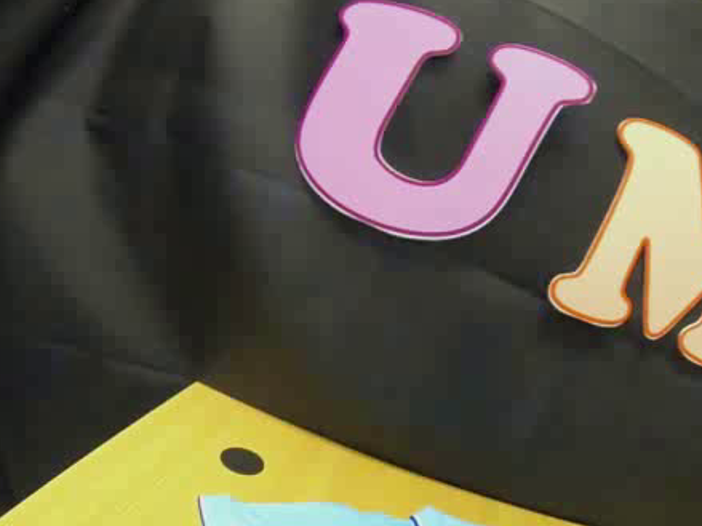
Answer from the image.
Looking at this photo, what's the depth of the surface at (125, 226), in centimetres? 66 centimetres.
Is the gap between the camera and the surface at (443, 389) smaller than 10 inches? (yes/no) No.
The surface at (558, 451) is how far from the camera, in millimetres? 576 millimetres.
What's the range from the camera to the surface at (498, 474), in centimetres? 60 centimetres.
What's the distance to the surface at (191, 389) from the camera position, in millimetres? 678 millimetres.
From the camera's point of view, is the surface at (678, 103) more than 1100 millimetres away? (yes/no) No.
